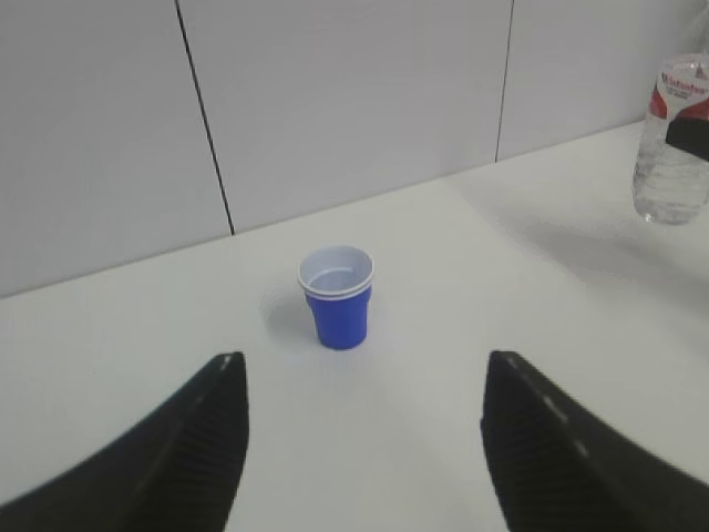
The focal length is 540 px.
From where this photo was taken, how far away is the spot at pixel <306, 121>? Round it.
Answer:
59 cm
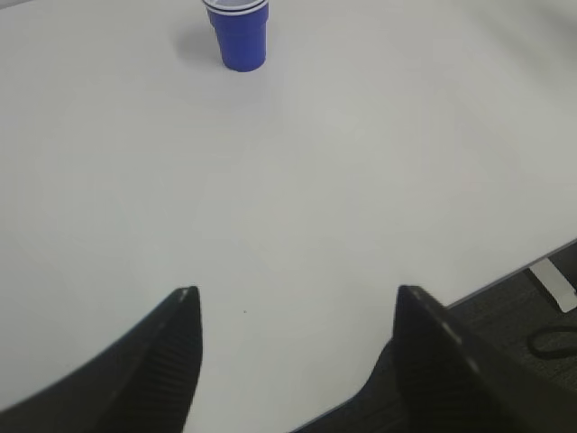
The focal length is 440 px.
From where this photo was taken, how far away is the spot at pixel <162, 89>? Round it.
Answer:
33 cm
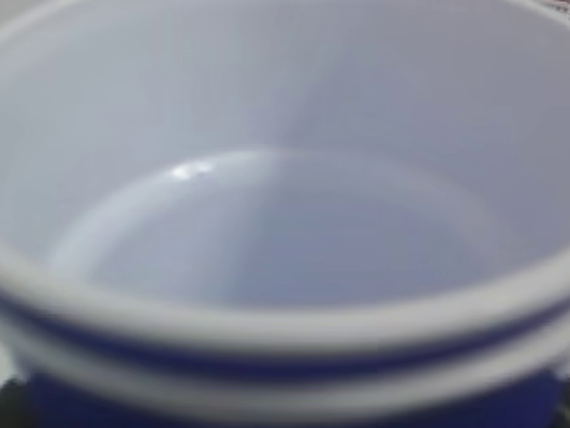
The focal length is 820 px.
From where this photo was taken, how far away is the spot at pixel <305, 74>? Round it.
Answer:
12 cm
